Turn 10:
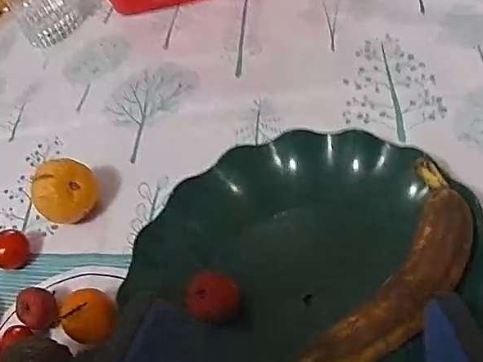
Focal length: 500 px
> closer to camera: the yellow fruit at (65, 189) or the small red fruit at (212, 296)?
The small red fruit
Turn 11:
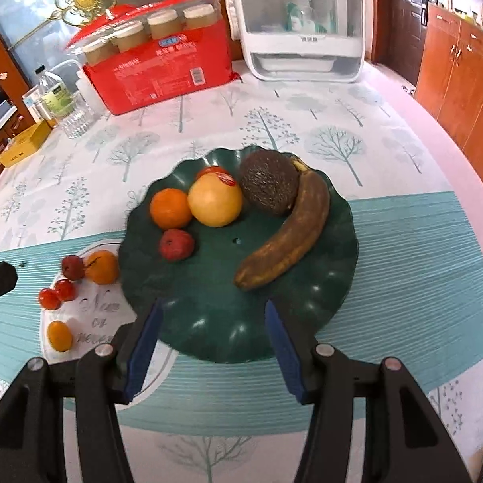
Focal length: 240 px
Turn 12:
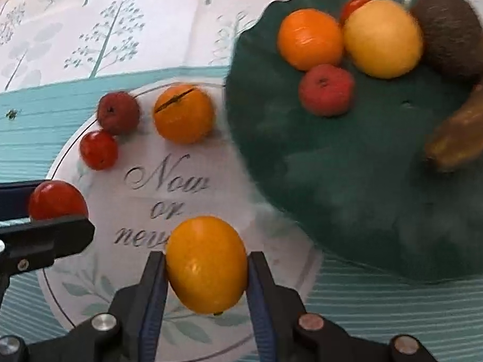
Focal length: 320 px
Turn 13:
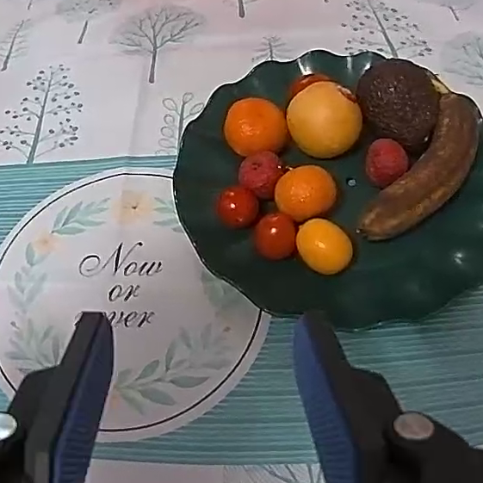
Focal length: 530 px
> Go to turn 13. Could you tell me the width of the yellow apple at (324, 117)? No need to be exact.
0.05 meters
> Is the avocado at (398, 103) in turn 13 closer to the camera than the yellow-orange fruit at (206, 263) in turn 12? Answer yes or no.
No
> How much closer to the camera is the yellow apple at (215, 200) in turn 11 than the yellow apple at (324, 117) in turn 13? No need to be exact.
0.12 meters
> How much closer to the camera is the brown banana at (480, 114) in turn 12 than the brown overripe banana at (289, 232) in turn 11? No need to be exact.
0.07 meters
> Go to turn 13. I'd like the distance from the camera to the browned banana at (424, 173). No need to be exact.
0.32 meters
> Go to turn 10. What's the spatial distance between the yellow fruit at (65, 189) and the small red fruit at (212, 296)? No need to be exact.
0.15 meters
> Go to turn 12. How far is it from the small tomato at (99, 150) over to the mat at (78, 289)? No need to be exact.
0.09 meters
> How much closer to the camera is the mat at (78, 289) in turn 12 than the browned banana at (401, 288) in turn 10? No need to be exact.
0.08 meters
